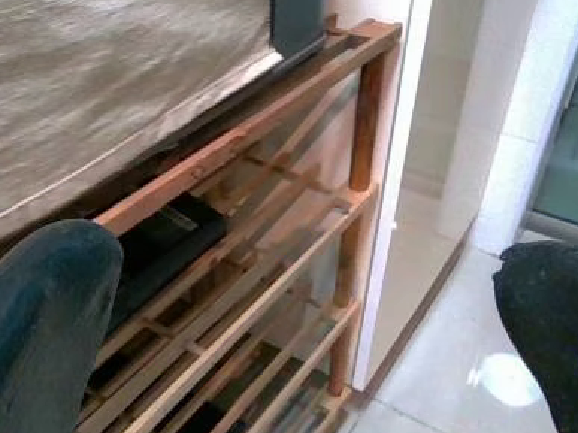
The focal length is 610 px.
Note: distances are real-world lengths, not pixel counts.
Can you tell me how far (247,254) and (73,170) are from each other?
1.201 feet

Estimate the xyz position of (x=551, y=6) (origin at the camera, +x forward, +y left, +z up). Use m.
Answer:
(1.020, -0.438, 0.351)

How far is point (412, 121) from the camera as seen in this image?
0.67 m

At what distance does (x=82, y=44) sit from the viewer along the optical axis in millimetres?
278

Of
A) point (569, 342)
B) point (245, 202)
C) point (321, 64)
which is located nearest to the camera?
point (569, 342)

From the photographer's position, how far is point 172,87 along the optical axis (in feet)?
1.13

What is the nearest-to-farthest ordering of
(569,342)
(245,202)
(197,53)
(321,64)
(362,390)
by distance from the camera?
(569,342) → (197,53) → (321,64) → (245,202) → (362,390)

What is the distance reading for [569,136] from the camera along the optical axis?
4.105ft

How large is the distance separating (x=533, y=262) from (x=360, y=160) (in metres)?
0.59

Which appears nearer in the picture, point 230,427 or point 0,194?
point 0,194

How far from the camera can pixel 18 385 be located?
65 millimetres

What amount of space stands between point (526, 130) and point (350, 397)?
1.950 ft

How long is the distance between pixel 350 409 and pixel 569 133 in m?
0.72

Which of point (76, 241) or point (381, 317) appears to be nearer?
point (76, 241)

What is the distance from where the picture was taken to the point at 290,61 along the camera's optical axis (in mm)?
458

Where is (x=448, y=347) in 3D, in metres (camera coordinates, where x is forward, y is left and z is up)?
(1.068, -0.276, -0.226)

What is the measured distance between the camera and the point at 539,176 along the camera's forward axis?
4.083ft

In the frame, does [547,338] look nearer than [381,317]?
Yes

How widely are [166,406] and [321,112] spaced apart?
0.35m

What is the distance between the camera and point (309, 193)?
706 millimetres

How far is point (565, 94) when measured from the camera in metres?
1.12

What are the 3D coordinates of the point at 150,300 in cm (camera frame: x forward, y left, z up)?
(54.5, 12.5, -7.6)

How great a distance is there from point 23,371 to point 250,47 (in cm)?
36.5
